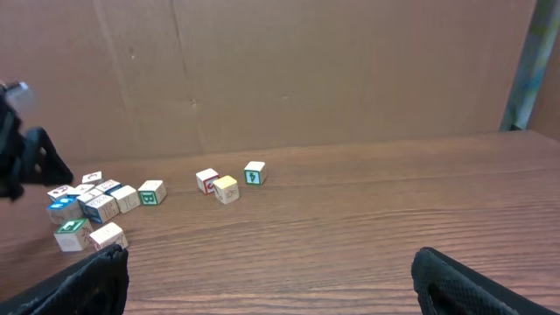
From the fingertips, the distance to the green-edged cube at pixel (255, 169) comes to 15.6 in.
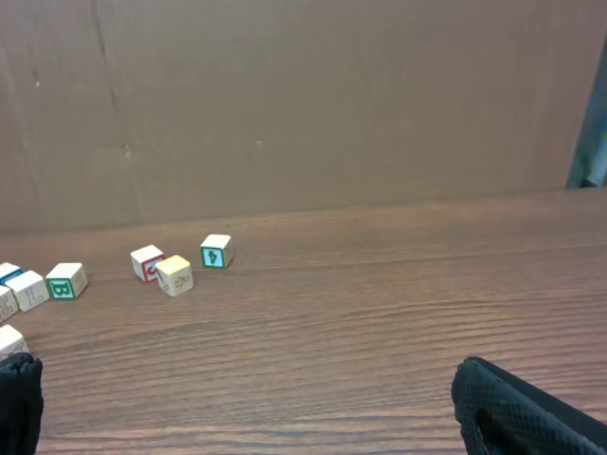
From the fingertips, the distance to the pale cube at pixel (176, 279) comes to 14.4 in.
